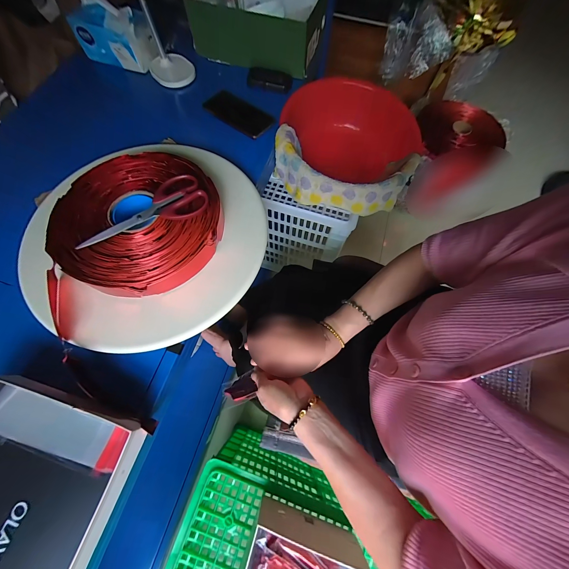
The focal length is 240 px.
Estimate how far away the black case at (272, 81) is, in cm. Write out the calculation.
Edge pixels: (247, 75), (292, 84)
Actual size ~ 11.5 cm
Size in pixels = sqrt((292 - 247)**2 + (84 - 75)**2) = 46 px
Depth = focal length * actual size / size in pixels = 240 * 11.5 / 46 = 60.0 cm
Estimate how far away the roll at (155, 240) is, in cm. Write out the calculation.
Edge pixels: (47, 224), (223, 224)
Actual size ~ 29.7 cm
Size in pixels = 223 - 47 = 176 px
Depth = focal length * actual size / size in pixels = 240 * 29.7 / 176 = 40.5 cm
